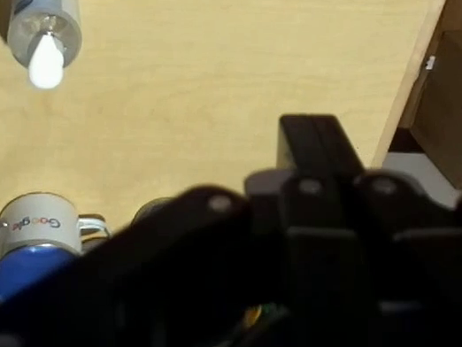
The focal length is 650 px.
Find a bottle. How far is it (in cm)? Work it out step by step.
Position in the image: (44, 29)
Opposite edges: (8, 28), (80, 28)
Size in the image = 80 − 8 = 72 px
Physical size ≈ 5.6 cm
Depth = focal length × physical size / size in the image = 650 × 5.6 / 72 = 50.6 cm
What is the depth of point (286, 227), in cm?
11.0
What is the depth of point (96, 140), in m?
0.697
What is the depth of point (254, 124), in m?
0.732
